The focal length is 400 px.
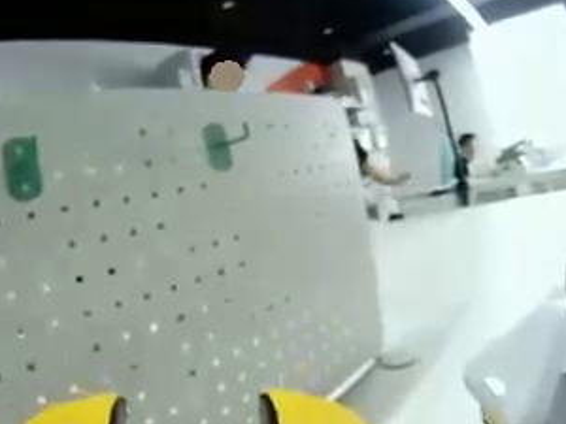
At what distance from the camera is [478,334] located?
0.533 meters

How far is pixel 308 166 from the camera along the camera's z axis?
465mm

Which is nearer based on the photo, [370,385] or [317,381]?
[317,381]

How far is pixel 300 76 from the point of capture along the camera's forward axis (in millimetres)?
4295

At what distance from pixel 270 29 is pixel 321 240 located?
3.719m

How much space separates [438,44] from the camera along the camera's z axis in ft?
15.510

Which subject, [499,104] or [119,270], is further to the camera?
[499,104]

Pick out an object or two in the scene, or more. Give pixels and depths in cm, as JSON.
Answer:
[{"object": "flat green plate", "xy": [23, 168], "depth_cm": 23.0}, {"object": "white table", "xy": [463, 259], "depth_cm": 96.7}, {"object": "white perforated pegboard", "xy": [29, 313], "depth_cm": 22.2}, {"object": "green hook", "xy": [223, 146], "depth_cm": 37.1}]

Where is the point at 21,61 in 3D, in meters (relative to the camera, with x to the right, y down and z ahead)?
(-1.791, -1.098, 2.249)

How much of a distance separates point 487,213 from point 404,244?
1.523ft

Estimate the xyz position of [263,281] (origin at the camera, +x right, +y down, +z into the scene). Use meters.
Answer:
(-0.018, 0.068, 0.389)

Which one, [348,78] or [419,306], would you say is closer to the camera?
[419,306]

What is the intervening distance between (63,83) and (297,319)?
280.5 cm

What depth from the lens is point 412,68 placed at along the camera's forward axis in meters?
2.109

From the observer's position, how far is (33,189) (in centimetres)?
23.4

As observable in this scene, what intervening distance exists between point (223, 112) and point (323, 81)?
437.2cm

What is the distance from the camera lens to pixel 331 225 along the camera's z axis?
0.485 metres

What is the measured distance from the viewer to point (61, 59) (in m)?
2.480
